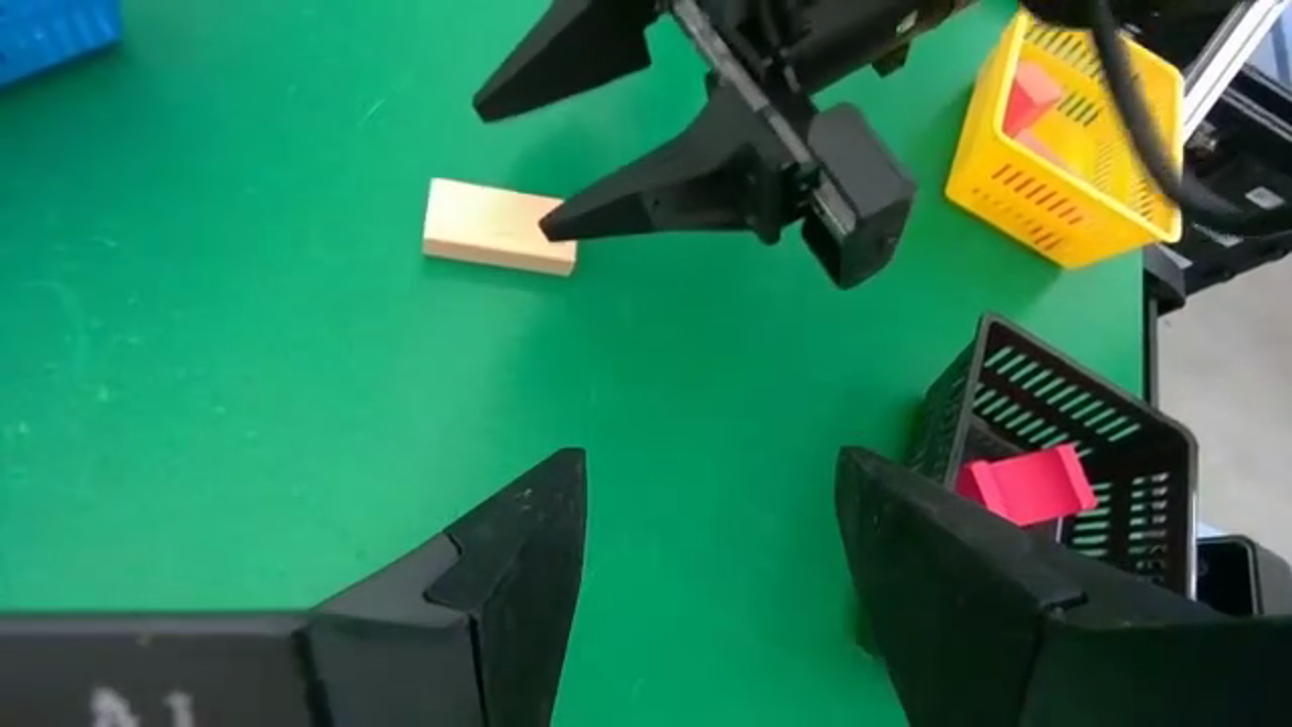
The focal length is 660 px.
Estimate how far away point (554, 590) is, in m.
0.082
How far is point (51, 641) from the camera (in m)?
0.035
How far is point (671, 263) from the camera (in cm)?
29.8
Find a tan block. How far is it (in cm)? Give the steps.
Position in the image: (481, 231)
Edges: (496, 266), (508, 190)
Span in pixels = √((508 − 496)² + (266 − 190)²) = 77 px
Actual span ≈ 3.2 cm
Distance = focal length × actual span ÷ span in pixels = 660 × 3.2 ÷ 77 = 27.4 cm
